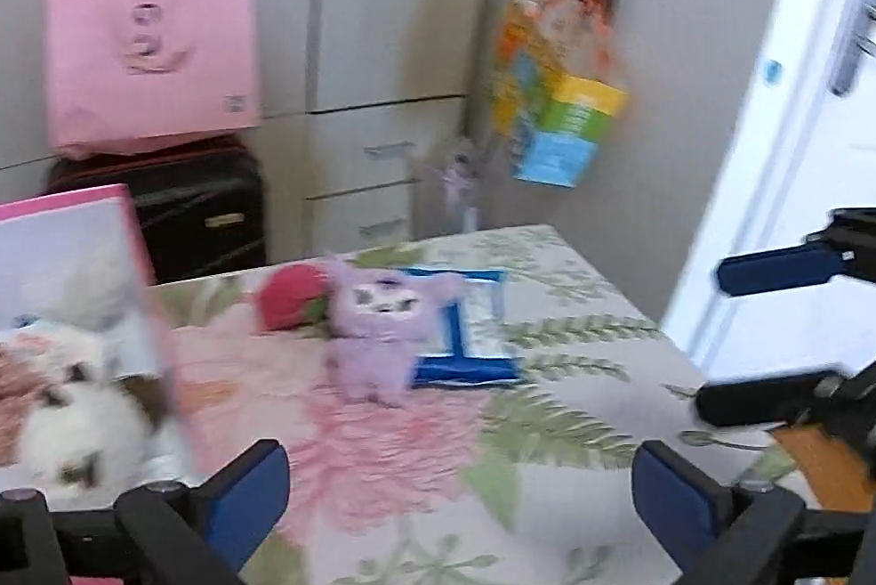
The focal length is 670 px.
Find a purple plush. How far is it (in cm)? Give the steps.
Pixel: (384, 314)
Edges: (379, 401), (396, 271)
Apparent size = √((396 - 379)² + (401 - 271)²) = 131 px
True size ≈ 9.5 cm
Distance from the camera = focal length · true size / apparent size = 670 · 9.5 / 131 = 48.6 cm
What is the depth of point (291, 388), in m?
0.449
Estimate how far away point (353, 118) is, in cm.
122.0
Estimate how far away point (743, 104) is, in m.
0.753
